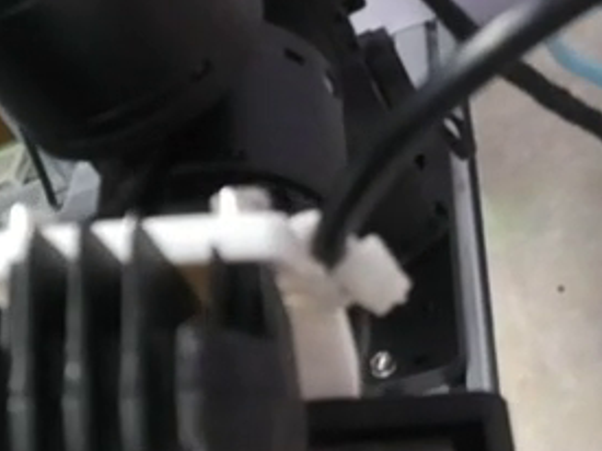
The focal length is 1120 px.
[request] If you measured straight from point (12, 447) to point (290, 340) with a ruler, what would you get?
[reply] About 29 millimetres.
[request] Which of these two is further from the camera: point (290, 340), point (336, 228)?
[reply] Point (336, 228).
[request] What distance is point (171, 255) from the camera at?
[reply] About 115 millimetres.
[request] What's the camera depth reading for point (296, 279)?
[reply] About 133 millimetres.
